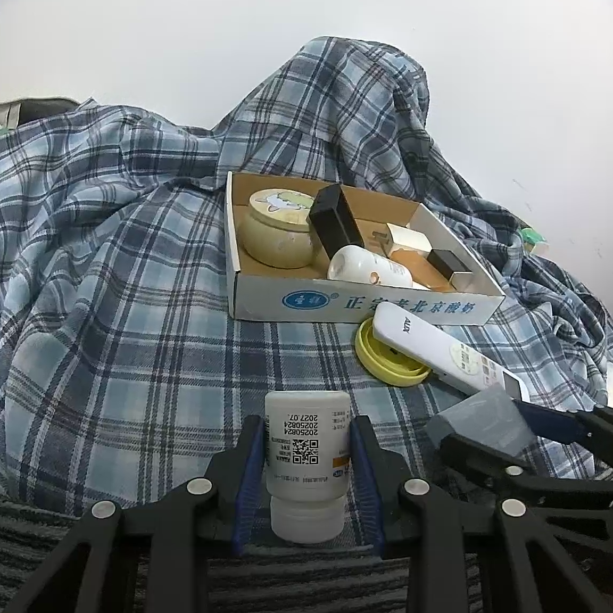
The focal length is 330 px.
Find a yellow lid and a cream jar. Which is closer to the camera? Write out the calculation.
Yellow lid: at (382, 361), depth ≈ 20.3 cm
Cream jar: at (273, 234), depth ≈ 24.2 cm
Depths: 20.3 < 24.2
Answer: yellow lid
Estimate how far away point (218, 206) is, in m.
0.306
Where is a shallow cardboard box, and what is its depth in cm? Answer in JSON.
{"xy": [264, 294], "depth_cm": 20.1}
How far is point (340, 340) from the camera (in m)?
0.227
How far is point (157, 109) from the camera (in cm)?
36.0
